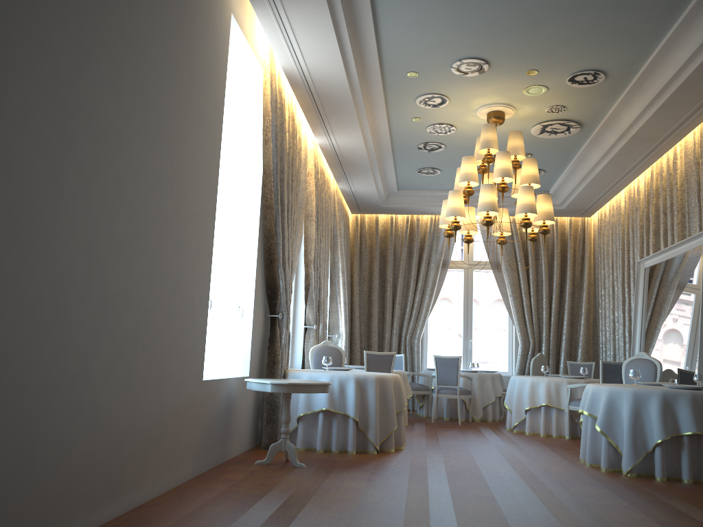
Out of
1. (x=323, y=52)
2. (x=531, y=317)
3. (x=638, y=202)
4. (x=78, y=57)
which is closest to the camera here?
(x=78, y=57)

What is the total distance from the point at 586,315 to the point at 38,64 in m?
11.3

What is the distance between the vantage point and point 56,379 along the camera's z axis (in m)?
3.01

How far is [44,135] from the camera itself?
2.87 m

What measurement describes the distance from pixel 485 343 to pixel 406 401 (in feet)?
40.6

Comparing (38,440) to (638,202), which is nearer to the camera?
(38,440)

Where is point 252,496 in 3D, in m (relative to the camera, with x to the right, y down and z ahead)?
(-0.70, 1.66, 4.32)

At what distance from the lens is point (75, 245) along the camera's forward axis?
3.15m

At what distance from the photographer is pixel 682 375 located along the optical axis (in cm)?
737

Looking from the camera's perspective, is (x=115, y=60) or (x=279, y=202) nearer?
(x=115, y=60)

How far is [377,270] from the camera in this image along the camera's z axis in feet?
42.0

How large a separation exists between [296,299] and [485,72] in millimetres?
4329

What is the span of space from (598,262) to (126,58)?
10.6 m

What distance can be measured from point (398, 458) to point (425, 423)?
3822mm

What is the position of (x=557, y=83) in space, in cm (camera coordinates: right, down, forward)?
(244, -214, 722)

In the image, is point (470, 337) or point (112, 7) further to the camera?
point (470, 337)

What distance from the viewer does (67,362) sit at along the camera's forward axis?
10.2 ft

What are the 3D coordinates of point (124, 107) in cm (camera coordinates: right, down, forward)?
(-135, -93, 362)

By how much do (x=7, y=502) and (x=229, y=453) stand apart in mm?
3225

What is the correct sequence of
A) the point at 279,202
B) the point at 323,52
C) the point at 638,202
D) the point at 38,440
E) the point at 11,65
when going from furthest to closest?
the point at 638,202 > the point at 279,202 > the point at 323,52 > the point at 38,440 > the point at 11,65

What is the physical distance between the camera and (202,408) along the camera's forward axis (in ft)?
16.5

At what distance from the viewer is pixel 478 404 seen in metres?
10.6

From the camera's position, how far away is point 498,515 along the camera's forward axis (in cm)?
408
